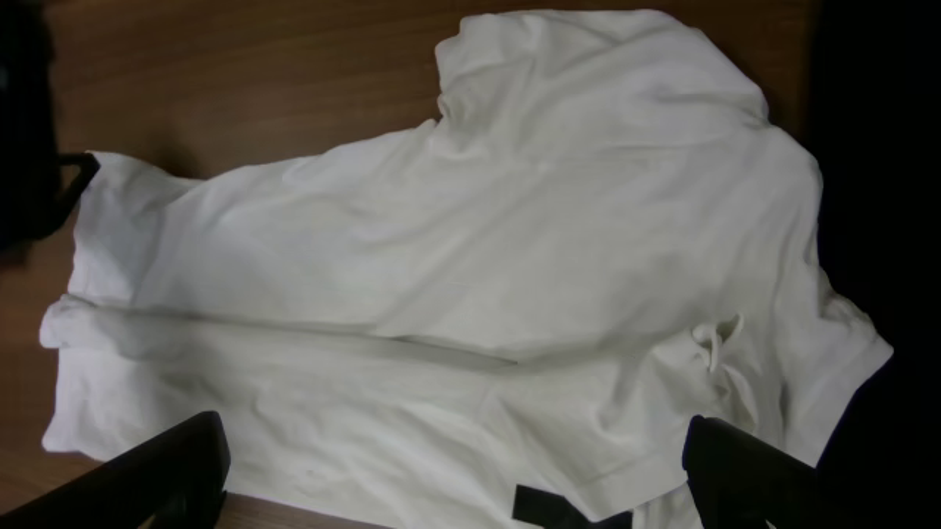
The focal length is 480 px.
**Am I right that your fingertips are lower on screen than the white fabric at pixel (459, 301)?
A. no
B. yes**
B

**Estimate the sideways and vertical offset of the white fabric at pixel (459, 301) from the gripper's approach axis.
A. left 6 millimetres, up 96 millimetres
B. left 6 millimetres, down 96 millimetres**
B

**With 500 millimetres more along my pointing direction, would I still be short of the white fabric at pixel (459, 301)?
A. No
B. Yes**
A

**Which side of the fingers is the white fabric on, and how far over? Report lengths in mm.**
left 6 millimetres

